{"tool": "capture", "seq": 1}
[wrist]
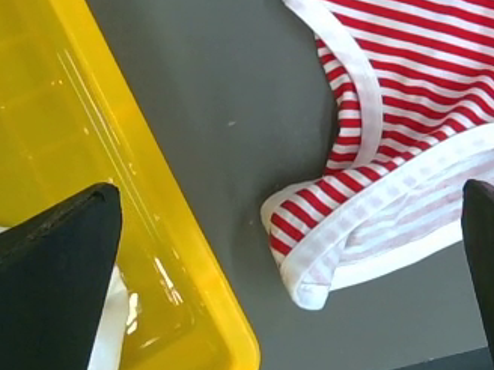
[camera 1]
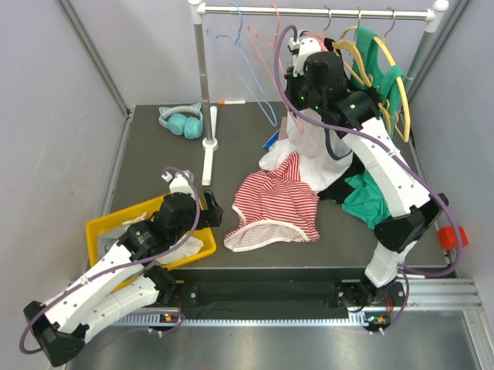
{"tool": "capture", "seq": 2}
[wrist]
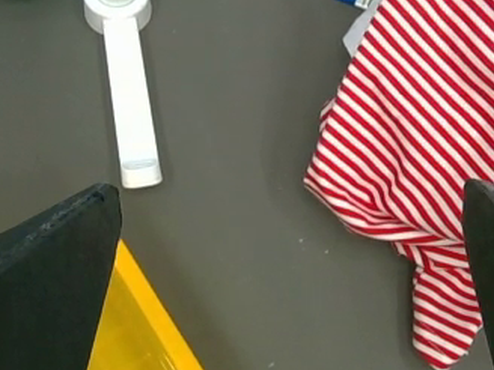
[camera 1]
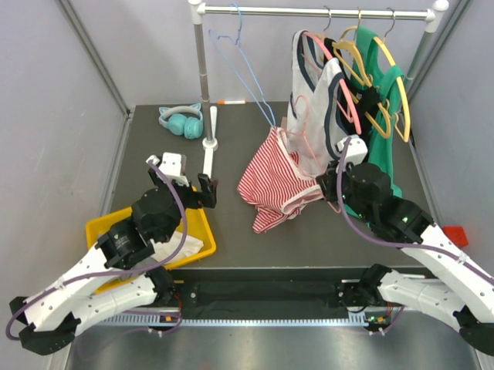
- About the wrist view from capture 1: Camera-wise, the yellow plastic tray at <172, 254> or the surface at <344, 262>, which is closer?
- the yellow plastic tray at <172, 254>
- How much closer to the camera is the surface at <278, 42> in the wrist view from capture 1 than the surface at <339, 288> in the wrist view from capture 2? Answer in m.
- 0.144 m
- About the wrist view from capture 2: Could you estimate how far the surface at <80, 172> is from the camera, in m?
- approx. 0.470 m
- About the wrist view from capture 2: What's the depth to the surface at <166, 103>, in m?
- approx. 0.501 m
